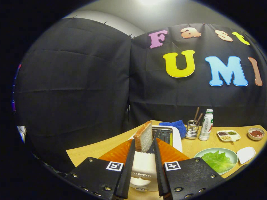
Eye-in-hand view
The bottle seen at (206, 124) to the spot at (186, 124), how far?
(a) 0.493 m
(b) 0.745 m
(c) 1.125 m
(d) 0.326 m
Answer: d
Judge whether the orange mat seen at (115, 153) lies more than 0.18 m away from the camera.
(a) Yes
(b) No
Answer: b
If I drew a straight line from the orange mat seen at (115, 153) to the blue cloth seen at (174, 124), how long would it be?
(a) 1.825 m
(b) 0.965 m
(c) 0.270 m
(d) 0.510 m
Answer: d
